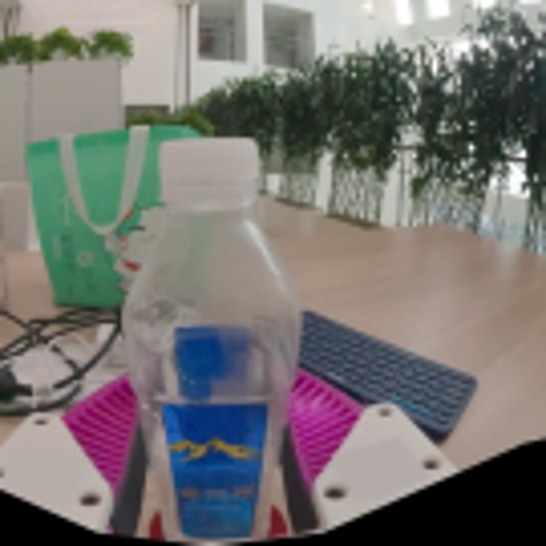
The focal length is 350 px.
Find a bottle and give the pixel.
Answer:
[208,341]

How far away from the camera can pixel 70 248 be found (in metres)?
0.44

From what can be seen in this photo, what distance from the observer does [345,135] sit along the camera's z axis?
282.8cm

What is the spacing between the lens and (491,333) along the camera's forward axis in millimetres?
458

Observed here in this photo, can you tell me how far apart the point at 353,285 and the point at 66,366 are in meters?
0.50

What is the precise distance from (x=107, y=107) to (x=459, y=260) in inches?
102.04

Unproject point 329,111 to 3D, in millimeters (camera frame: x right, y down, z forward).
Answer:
(548, -1409, 2896)

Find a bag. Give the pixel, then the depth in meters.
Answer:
(99, 204), 0.427 meters

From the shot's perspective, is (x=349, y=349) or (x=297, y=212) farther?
(x=297, y=212)

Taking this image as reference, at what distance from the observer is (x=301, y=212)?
9.667ft

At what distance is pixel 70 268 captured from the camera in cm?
45.2

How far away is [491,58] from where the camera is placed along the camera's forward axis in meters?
1.52

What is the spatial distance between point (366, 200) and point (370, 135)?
0.55 meters

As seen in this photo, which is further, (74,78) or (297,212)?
(297,212)

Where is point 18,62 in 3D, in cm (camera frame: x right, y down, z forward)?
(-199.8, -165.3, 189.3)

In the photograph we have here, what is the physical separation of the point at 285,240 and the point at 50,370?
74.1 centimetres

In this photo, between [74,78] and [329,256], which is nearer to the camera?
[329,256]

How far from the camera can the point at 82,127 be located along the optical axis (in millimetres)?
2254

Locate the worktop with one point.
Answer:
(507, 321)

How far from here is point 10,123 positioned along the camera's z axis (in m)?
1.95
